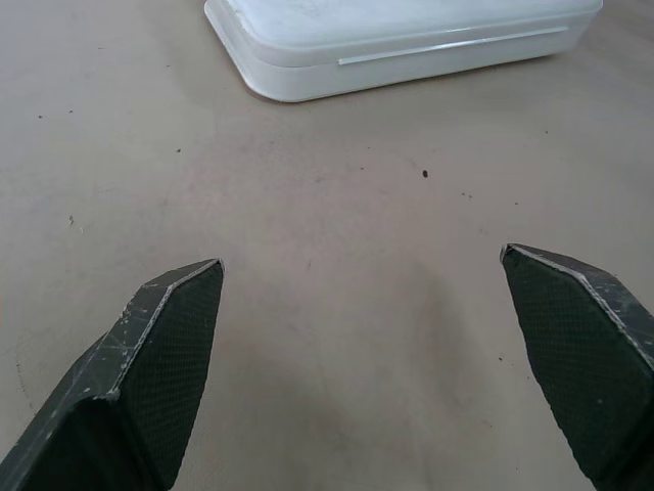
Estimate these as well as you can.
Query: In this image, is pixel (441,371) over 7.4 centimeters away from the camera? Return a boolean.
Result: true
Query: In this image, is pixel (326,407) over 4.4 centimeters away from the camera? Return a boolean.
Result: true
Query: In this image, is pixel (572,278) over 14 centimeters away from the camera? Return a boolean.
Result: false
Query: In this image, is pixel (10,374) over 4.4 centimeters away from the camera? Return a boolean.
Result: true
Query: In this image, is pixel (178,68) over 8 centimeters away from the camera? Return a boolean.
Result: true
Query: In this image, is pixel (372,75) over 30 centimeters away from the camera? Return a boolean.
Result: false
